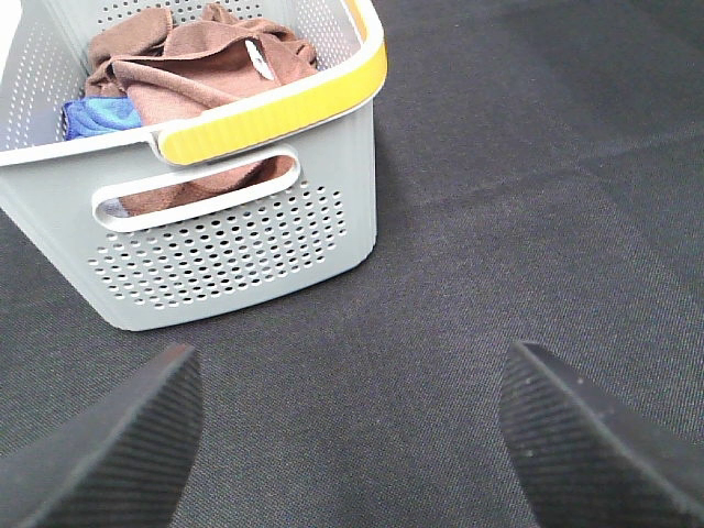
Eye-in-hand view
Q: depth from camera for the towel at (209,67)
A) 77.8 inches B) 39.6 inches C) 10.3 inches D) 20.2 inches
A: D) 20.2 inches
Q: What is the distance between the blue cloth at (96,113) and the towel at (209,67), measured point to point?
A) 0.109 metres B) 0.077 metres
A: A) 0.109 metres
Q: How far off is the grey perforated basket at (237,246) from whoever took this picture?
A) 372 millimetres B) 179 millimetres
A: A) 372 millimetres
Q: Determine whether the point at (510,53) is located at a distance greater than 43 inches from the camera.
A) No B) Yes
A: A) No
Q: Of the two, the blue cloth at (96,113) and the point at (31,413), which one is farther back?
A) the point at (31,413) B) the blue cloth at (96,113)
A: B) the blue cloth at (96,113)
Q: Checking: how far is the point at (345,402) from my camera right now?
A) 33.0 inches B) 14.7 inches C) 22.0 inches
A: B) 14.7 inches
